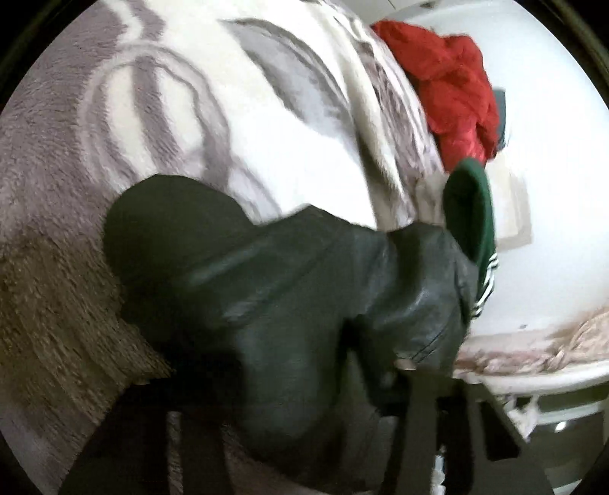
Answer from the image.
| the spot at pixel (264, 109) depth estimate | 14.7 cm |
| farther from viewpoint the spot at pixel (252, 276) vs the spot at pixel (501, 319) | the spot at pixel (501, 319) |
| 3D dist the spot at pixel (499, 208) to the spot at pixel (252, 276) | 171.5 cm |
